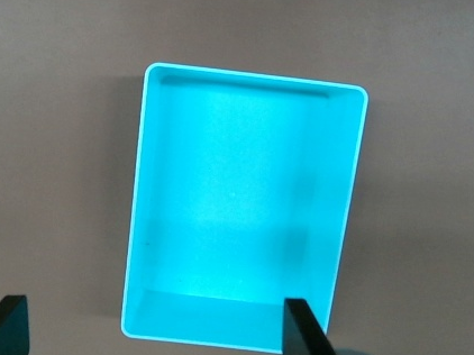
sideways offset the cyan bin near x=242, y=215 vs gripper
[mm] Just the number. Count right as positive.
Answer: +88
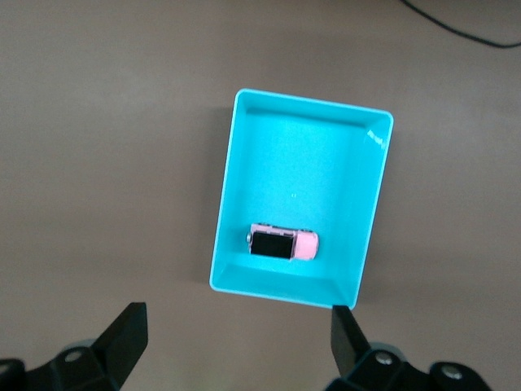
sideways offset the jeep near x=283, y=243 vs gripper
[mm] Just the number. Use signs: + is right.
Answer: +51
